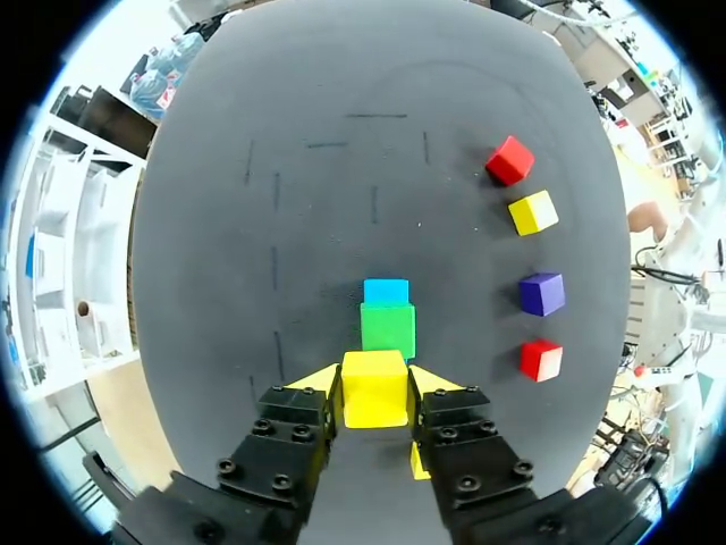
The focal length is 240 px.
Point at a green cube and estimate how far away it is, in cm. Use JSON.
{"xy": [388, 327], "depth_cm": 13.0}
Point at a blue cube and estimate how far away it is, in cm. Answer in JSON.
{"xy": [386, 291], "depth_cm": 15.8}
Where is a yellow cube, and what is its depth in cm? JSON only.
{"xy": [374, 387], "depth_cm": 10.0}
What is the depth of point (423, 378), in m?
0.094
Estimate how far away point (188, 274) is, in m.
0.184
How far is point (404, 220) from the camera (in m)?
0.187
